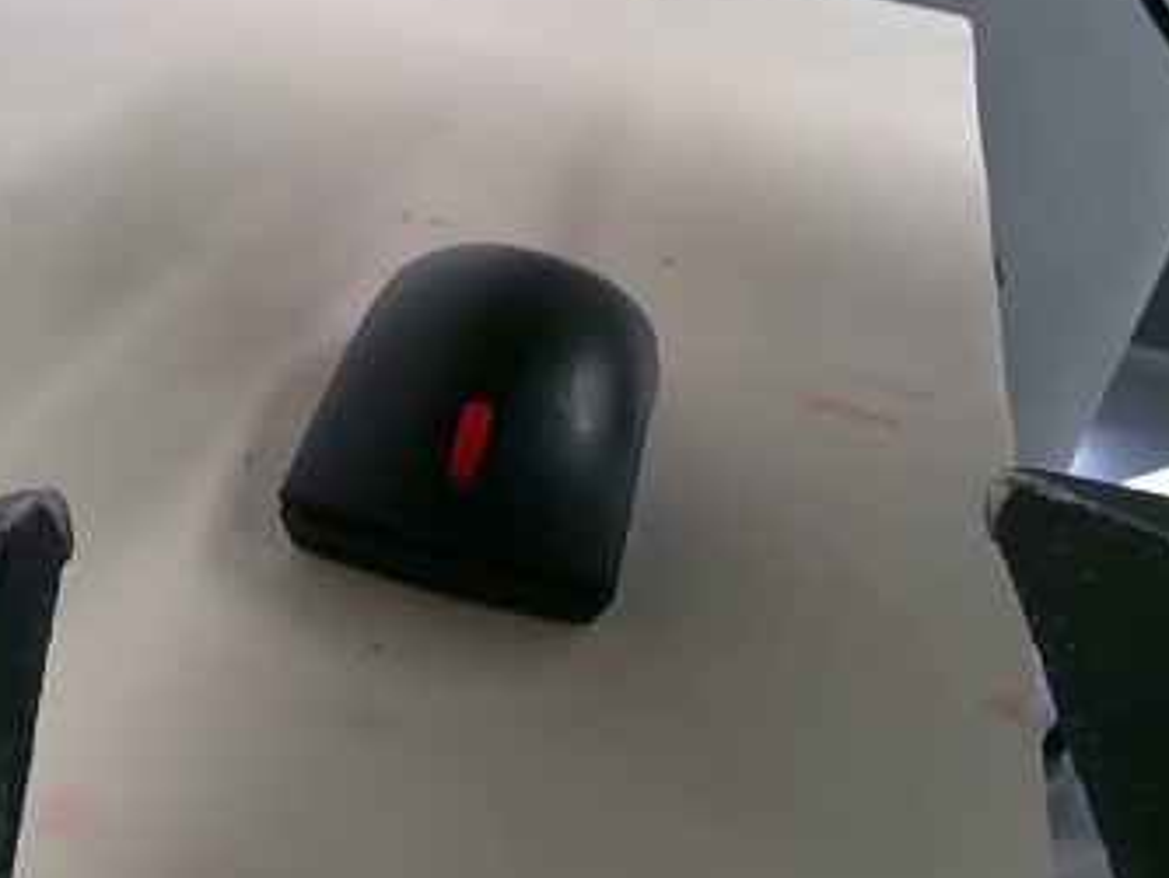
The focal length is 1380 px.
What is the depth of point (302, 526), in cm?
23.7
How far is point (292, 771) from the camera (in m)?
0.196
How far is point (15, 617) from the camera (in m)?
0.092
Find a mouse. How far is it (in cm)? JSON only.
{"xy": [467, 463], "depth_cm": 23.8}
